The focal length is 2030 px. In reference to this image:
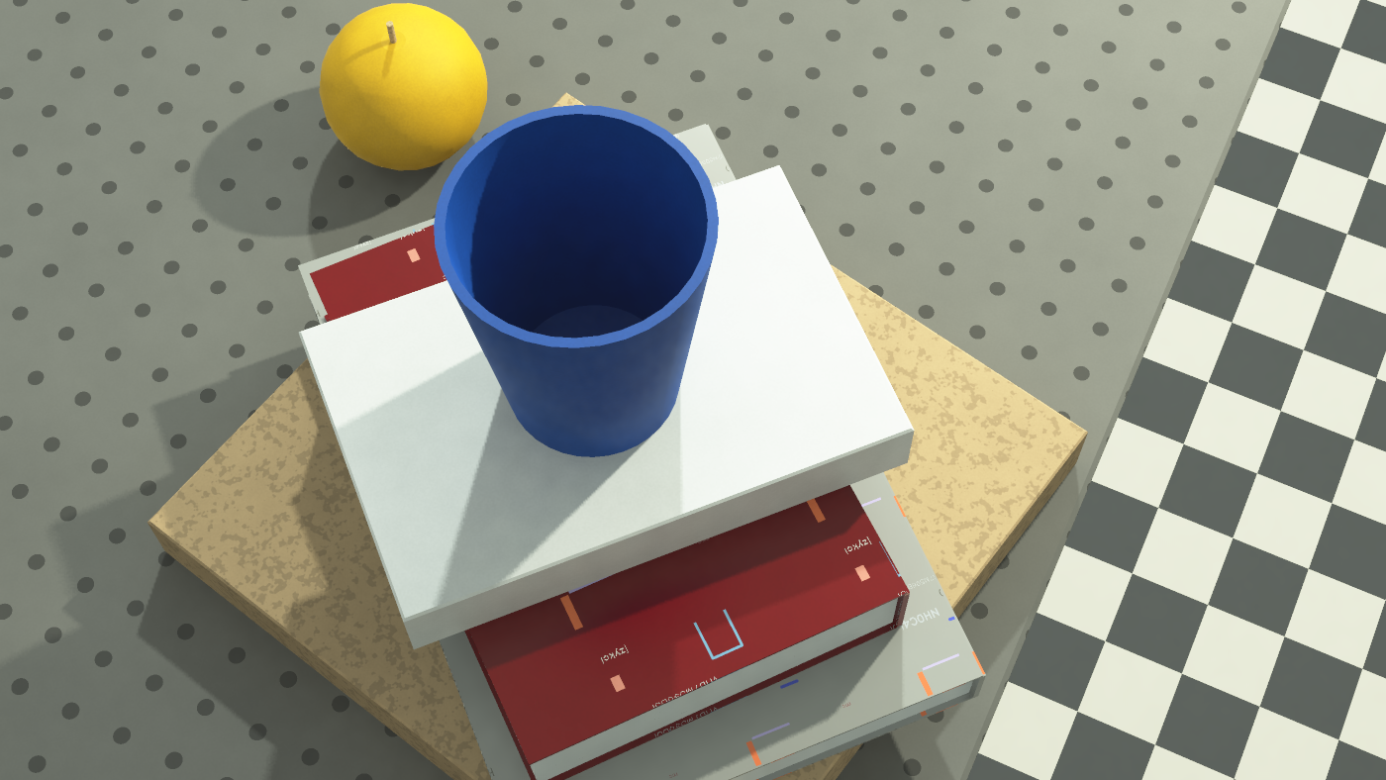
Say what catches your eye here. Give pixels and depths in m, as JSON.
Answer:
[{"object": "cup", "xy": [580, 266], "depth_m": 0.619}]

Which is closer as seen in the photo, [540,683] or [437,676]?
[540,683]

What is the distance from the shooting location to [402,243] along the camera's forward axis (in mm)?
680

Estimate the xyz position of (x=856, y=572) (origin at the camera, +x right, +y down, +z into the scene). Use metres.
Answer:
(0.051, 0.056, 0.625)

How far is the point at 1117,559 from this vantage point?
4.827 ft

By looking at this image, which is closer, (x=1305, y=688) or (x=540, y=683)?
(x=540, y=683)

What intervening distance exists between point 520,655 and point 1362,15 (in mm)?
1302

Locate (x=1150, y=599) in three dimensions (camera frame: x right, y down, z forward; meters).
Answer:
(0.329, 0.151, 1.457)

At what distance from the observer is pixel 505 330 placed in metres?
0.532

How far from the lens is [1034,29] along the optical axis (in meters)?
0.816

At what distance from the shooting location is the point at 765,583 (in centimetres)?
62.3

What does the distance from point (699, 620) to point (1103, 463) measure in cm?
93.9

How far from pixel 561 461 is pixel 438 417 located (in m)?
0.041

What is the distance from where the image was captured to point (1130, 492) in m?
1.496

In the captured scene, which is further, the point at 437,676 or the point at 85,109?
the point at 85,109

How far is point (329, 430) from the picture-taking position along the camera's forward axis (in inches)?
27.77

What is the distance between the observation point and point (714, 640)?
2.018 feet

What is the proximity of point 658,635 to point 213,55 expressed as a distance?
33.9 cm
